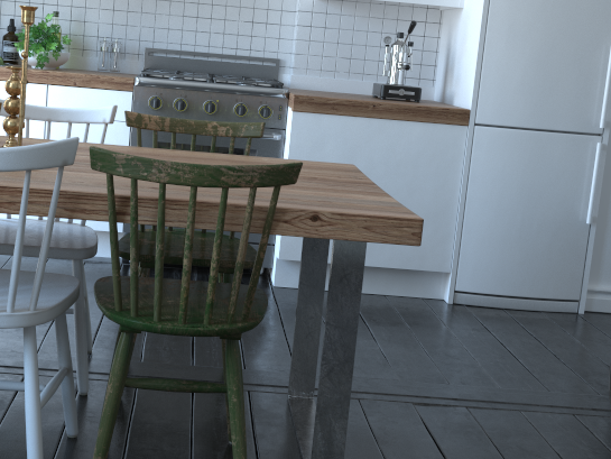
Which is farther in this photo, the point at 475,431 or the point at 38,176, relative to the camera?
the point at 475,431

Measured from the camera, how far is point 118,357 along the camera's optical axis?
226 cm

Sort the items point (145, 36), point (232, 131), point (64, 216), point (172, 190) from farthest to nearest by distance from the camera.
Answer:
point (145, 36)
point (232, 131)
point (172, 190)
point (64, 216)

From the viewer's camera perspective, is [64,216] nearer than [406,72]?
Yes

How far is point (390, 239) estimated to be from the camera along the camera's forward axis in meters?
2.24

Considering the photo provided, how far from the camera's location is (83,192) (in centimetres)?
215

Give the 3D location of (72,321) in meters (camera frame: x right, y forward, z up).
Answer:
(-0.87, 3.65, -0.34)

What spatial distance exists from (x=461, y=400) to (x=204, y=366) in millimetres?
843

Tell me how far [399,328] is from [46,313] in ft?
6.78

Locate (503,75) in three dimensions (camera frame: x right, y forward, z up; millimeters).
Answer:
(862, 4361, 671)

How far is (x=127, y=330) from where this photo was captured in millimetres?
2247

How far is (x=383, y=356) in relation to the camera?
3.67m

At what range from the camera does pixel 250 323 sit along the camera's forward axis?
2271mm

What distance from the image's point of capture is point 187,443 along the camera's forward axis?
2.67 meters

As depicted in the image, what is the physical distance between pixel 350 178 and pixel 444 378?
3.07 ft

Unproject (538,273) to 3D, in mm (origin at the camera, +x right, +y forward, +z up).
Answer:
(1040, 4538, -193)

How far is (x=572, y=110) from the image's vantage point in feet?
14.5

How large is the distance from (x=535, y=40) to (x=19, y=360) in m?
2.58

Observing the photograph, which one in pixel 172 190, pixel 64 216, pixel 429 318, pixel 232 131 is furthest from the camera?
pixel 429 318

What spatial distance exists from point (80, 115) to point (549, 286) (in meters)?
2.36

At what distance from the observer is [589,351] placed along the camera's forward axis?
400cm

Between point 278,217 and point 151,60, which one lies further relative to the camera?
point 151,60

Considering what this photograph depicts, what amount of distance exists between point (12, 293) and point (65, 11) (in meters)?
3.12
